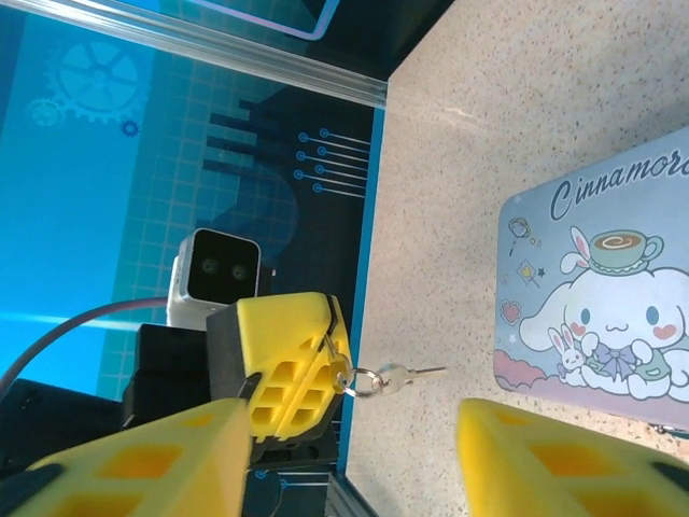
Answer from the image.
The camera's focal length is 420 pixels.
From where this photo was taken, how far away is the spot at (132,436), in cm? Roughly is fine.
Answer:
7
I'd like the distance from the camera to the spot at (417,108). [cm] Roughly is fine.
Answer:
64
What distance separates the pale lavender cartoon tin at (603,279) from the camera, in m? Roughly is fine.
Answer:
0.21
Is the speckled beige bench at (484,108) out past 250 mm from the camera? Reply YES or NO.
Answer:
YES
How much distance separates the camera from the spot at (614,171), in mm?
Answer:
213
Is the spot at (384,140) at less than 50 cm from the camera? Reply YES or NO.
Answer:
NO
